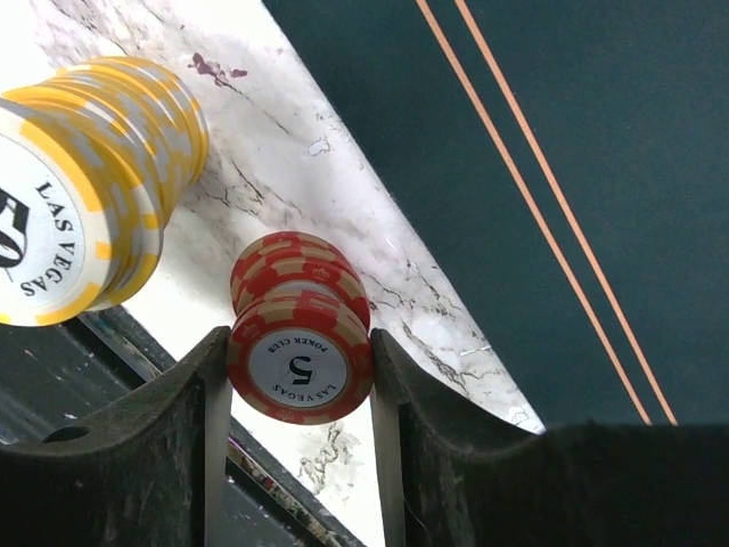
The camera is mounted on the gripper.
Operator: I want to know how far the surface at (420, 193) is from the camera.
A) 0.076 meters
B) 0.140 meters
Robot: B) 0.140 meters
Operator: How far away from the viewer does the surface at (211, 423) sit?
A) 0.111 meters
B) 0.052 meters
Robot: A) 0.111 meters
Operator: Taking depth into account, what's the distance between the surface at (420, 193) and the surface at (587, 88)?
A) 0.079 meters
B) 0.048 meters
C) 0.029 meters
Robot: B) 0.048 meters
Operator: What's the distance to the surface at (90, 399) from the camera position?
A) 0.676 meters
B) 0.182 meters
C) 0.350 meters
D) 0.094 meters
Robot: B) 0.182 meters
Operator: Could you estimate how far the surface at (587, 88) is from the camera?
A) 0.271 meters
B) 0.127 meters
Robot: B) 0.127 meters
